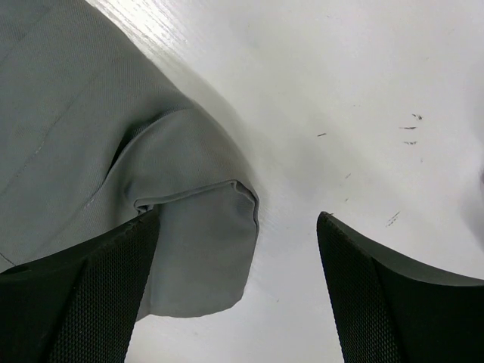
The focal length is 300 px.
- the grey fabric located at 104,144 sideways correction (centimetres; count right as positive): -8.0
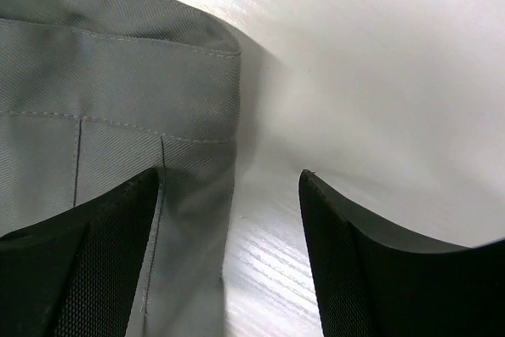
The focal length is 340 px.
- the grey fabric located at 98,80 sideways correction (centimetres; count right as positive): -5.7
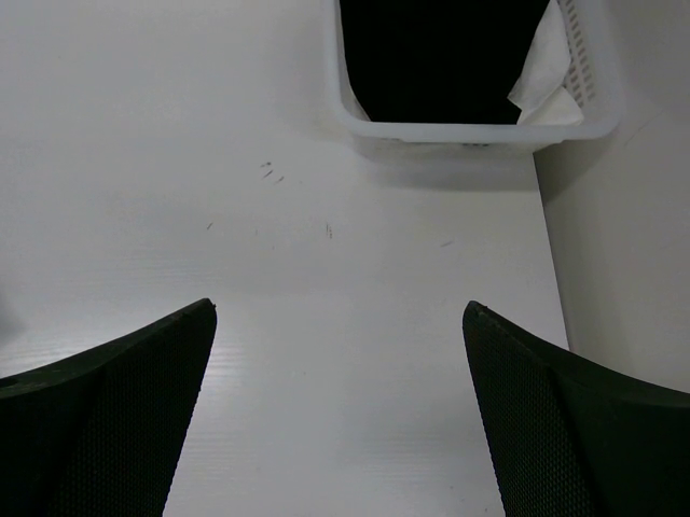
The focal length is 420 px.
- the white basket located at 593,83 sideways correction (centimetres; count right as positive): +23.7
